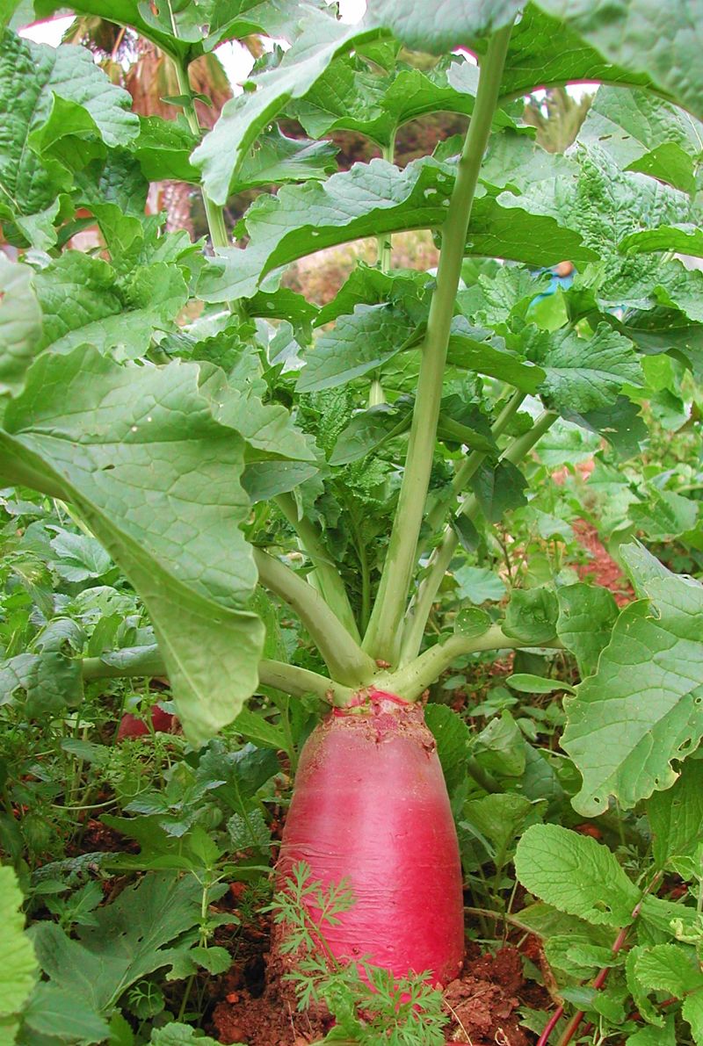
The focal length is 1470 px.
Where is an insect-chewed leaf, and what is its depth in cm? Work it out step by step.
Pixel: (576, 876)
Opposite edges: (520, 840), (632, 911)
Size in pixels = sqrt((632 - 520)^2 + (911 - 840)^2) = 133 px
Actual size ≈ 6.8 cm
Distance from the camera = focal length * actual size / size in pixels = 1470 * 6.8 / 133 = 75.2 cm
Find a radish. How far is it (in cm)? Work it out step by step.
Pixel: (380, 837)
Opposite edges: (351, 707), (411, 970)
Size in pixels = sqrt((411 - 351)^2 + (970 - 707)^2) = 270 px
Actual size ≈ 14.9 cm
Distance from the camera = focal length * actual size / size in pixels = 1470 * 14.9 / 270 = 81.1 cm
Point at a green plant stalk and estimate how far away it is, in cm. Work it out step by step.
Pixel: (437, 366)
Opposite edges: (379, 653), (499, 32)
Size in pixels = sqrt((499 - 379)^2 + (653 - 32)^2) = 632 px
Actual size ≈ 34.8 cm
Distance from the camera = focal length * actual size / size in pixels = 1470 * 34.8 / 632 = 80.9 cm
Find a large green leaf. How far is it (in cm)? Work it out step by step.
Pixel: (380, 213)
Opposite edges: (221, 251), (566, 210)
Size in pixels = sqrt((566 - 221)^2 + (251 - 210)^2) = 347 px
Actual size ≈ 18.3 cm
Distance from the camera = focal length * actual size / size in pixels = 1470 * 18.3 / 347 = 77.5 cm
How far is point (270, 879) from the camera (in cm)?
83.1
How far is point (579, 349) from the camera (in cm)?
85.8
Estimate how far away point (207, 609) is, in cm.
62.5
